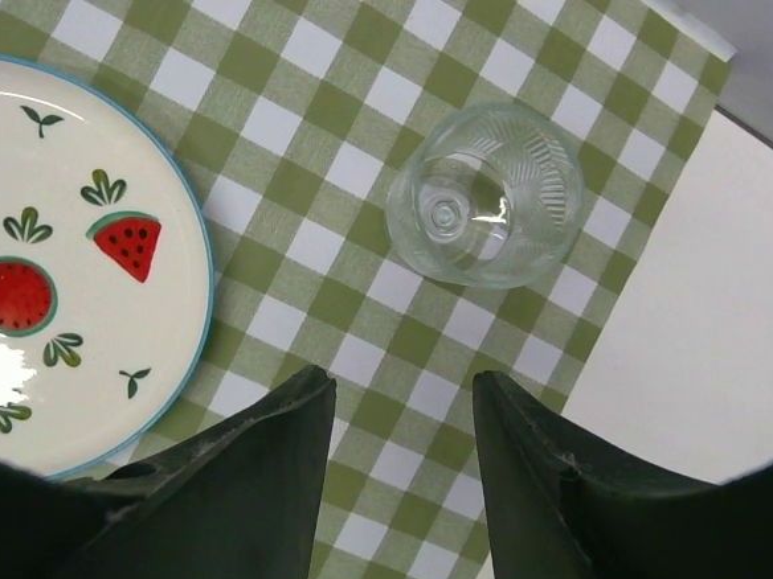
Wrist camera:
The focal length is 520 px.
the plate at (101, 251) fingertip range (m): 0.198
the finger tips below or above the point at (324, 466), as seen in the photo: above
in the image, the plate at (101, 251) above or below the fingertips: above
